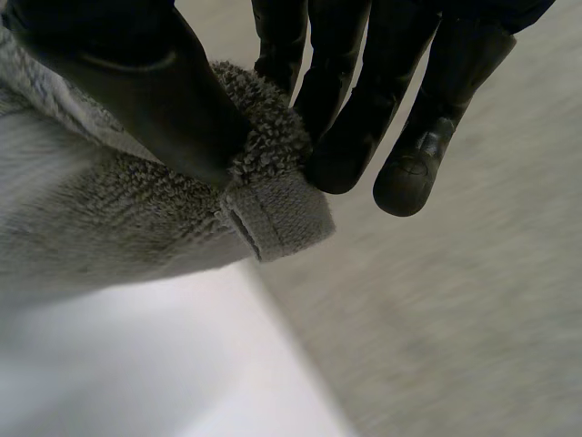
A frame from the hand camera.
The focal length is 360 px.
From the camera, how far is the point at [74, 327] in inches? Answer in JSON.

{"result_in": 11.0}

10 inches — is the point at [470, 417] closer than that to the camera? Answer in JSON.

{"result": false}

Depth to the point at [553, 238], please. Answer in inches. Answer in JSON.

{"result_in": 18.2}

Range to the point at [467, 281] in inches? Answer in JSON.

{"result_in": 19.5}

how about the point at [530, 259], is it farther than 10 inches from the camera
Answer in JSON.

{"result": true}

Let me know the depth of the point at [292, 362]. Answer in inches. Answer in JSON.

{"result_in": 21.1}

